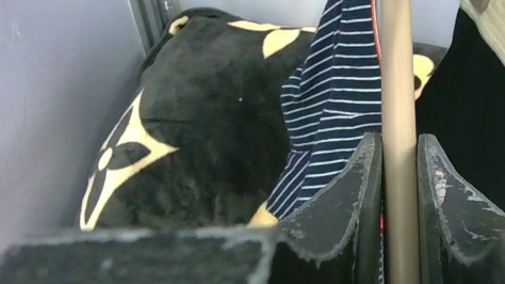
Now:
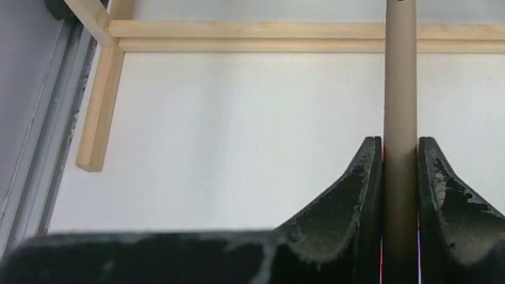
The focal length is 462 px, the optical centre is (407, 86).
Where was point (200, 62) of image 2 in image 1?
out of view
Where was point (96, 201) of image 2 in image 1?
out of view
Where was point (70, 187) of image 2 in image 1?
out of view
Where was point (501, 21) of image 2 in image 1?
out of view
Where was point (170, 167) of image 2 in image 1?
out of view
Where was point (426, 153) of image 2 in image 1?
on the gripper
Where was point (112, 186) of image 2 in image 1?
out of view
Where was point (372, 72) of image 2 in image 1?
out of view
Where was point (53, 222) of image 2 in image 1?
out of view
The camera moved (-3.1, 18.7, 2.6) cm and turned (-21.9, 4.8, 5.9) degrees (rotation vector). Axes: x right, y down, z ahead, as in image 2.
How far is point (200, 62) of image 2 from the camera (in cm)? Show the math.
In image 1: out of view, so can't triangulate
Estimated depth: about 49.6 cm
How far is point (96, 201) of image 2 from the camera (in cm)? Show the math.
In image 1: out of view, so can't triangulate
Estimated depth: about 42.2 cm
